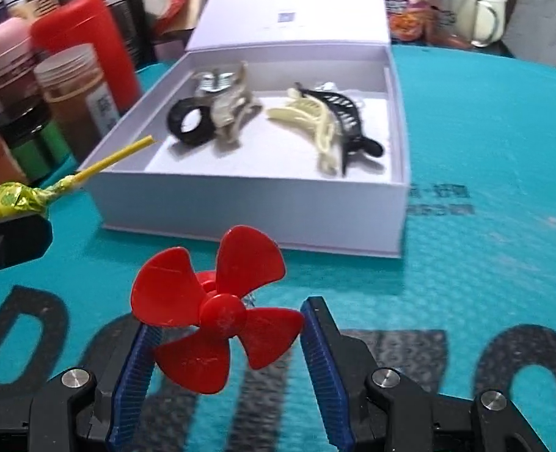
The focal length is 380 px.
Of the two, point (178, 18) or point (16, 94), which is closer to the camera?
point (16, 94)

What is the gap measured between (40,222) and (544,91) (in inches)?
19.25

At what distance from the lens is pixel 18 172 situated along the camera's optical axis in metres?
0.30

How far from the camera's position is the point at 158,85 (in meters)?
0.33

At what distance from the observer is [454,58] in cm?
40.2

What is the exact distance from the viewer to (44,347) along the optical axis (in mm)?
205

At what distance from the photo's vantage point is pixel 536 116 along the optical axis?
317 mm

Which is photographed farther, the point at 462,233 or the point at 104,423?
the point at 462,233

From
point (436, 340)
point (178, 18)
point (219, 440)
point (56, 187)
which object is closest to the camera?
point (56, 187)

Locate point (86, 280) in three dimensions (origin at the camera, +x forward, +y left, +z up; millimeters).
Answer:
(243, 136, -41)

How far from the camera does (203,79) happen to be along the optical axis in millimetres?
363

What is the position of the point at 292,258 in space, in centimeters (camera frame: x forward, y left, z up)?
(24.1, -0.9, -2.1)

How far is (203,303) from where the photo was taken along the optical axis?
0.11 meters

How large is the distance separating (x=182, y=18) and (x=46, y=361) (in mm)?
447

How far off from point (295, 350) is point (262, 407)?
0.04m

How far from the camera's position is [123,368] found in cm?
7.9

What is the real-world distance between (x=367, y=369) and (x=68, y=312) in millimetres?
217
